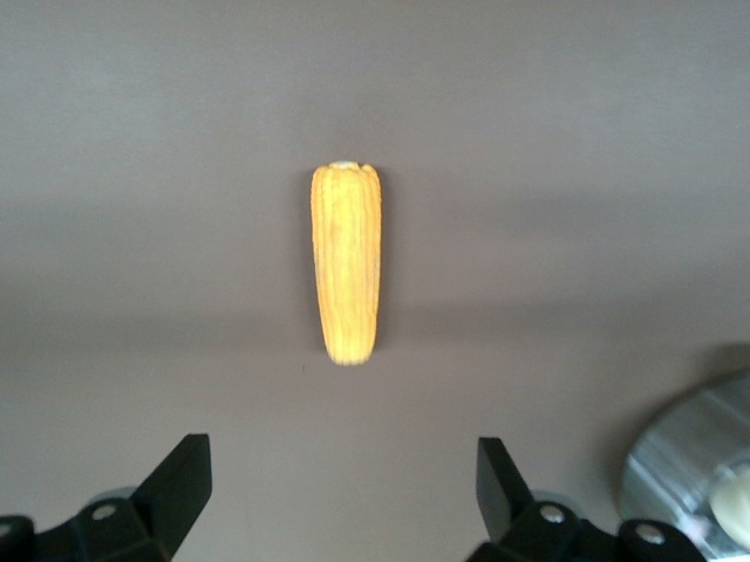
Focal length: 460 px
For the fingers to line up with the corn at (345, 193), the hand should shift 1.0 cm left.
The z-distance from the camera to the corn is 31.2 cm.
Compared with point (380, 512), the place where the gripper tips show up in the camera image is higher.
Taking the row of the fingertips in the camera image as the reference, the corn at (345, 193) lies above it.
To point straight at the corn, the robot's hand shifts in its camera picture up.
